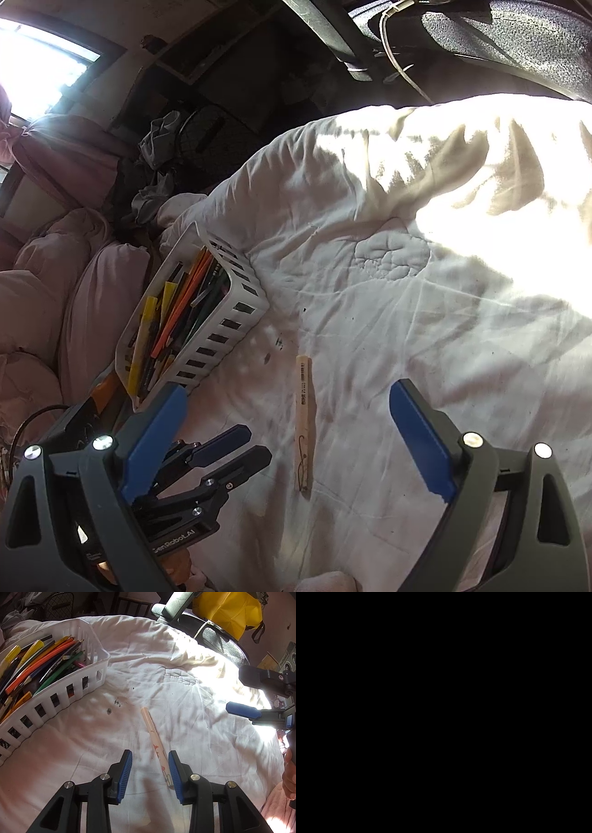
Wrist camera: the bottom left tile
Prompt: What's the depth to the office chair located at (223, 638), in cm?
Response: 25.3 centimetres

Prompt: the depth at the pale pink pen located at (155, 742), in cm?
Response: 16.6 centimetres

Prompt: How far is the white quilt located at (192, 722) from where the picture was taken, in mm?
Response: 195 millimetres

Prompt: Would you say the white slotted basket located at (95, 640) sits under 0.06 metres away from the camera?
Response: nope

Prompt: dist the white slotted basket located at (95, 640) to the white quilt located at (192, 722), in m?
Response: 0.205 metres

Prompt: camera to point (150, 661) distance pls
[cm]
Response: 23.5 centimetres

